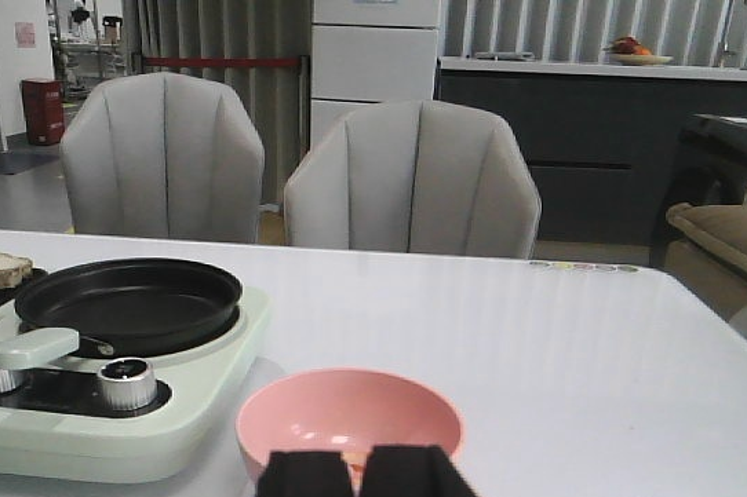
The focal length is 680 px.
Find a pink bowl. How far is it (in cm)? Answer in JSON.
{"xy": [346, 412], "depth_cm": 43.9}
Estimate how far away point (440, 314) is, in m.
0.716
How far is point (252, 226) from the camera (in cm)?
172.9
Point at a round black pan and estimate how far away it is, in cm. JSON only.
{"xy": [153, 306], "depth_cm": 55.3}
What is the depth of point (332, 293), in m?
0.759
